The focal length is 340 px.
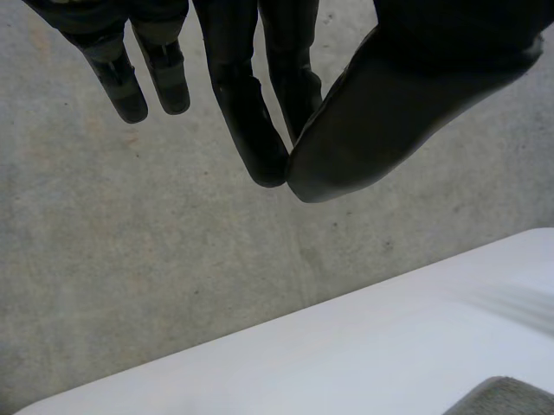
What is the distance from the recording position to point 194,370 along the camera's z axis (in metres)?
0.564

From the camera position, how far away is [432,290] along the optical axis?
2.133ft

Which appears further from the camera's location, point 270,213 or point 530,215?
point 530,215

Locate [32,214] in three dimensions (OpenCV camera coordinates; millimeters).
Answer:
(-416, 8, 571)

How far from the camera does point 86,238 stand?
59.5 centimetres

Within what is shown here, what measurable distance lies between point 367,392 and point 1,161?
0.657m

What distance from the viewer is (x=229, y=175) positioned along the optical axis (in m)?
0.656

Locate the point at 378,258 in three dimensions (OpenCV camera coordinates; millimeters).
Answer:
(224, 106, 753)

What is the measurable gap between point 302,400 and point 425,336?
0.680 feet

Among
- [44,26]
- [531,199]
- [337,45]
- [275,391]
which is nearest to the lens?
[275,391]

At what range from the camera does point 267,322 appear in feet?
2.248

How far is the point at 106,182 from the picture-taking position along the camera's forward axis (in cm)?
59.8

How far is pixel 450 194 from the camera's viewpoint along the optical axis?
2.609 ft

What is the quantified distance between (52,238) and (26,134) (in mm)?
179

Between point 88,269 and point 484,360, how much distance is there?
62.3 cm

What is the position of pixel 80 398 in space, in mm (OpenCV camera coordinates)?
(-330, 314, 561)

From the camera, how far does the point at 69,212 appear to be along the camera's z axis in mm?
586

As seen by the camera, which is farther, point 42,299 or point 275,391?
point 42,299

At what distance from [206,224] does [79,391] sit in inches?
14.24

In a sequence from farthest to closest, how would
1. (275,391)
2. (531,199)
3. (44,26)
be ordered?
1. (531,199)
2. (44,26)
3. (275,391)

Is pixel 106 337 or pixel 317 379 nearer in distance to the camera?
pixel 317 379

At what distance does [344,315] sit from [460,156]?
0.476m

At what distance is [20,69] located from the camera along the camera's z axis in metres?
0.553
